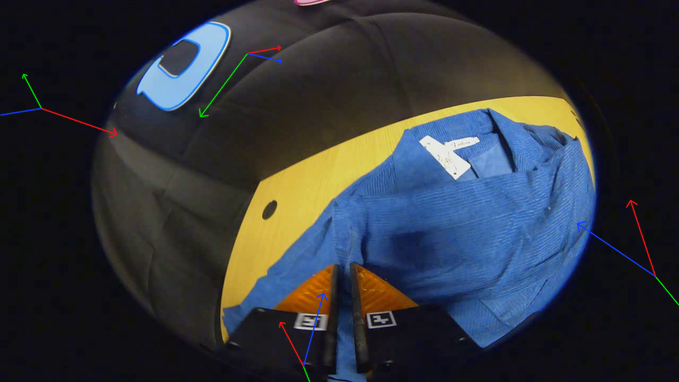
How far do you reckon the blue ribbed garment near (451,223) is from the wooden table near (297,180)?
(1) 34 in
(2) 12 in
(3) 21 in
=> (2)
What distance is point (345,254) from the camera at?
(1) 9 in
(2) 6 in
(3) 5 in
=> (2)
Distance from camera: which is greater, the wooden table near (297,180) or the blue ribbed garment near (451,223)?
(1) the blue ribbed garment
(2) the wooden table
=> (2)
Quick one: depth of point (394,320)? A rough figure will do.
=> 2 in
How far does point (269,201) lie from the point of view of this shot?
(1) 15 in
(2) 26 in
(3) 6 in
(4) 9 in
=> (1)
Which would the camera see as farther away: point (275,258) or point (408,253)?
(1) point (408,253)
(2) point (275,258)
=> (2)
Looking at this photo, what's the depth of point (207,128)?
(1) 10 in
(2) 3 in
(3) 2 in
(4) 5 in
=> (1)
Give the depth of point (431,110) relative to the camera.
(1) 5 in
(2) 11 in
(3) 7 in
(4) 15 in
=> (2)
